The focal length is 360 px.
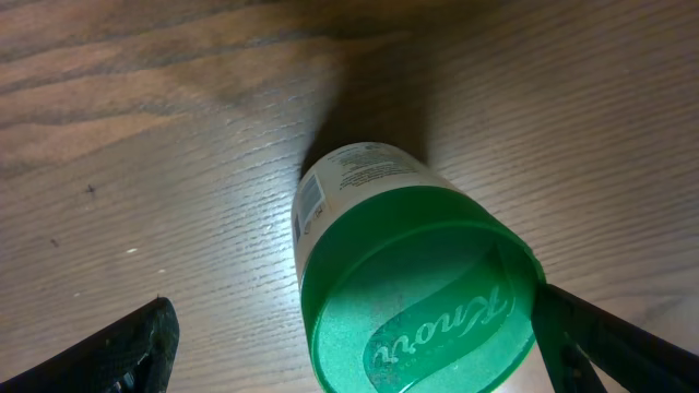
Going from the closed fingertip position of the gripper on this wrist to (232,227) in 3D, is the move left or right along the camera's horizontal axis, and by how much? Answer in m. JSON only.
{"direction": "left", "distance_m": 0.056}

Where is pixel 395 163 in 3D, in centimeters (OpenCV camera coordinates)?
(1.8, -1.1, 12.8)

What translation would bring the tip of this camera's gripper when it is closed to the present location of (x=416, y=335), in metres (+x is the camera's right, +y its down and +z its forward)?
(0.019, 0.003, -0.001)

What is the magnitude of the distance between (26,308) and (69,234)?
57 mm

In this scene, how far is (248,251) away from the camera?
18.1 cm

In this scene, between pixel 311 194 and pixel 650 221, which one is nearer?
pixel 311 194

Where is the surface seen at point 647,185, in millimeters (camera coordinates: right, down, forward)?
(148, -5, 172)

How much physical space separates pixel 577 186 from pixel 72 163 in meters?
0.239

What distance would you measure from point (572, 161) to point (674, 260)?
88 mm

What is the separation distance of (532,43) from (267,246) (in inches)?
5.99

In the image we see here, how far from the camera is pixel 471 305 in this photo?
0.094 metres

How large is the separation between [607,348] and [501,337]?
0.110ft

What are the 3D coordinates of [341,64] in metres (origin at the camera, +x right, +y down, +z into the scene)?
(-0.002, -0.055, 0.149)

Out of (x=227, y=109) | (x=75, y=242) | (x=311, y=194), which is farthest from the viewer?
(x=75, y=242)

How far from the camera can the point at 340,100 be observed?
15.5 cm

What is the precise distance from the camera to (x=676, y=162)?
0.552 feet

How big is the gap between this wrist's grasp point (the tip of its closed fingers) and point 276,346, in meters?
0.128

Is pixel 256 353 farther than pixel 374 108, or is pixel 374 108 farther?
pixel 256 353

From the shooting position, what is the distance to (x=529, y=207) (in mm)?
176

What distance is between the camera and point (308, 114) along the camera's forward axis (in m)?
0.157

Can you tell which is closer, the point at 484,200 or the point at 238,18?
the point at 238,18

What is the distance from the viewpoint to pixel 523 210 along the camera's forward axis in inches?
6.93

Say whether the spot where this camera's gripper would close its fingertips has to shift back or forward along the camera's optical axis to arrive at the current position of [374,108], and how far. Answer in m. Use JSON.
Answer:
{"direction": "forward", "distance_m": 0.061}

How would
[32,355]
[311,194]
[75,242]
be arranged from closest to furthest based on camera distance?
[311,194], [75,242], [32,355]

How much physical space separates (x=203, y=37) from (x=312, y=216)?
0.090m

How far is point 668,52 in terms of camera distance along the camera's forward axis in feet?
0.493

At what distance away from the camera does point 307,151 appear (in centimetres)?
16.3
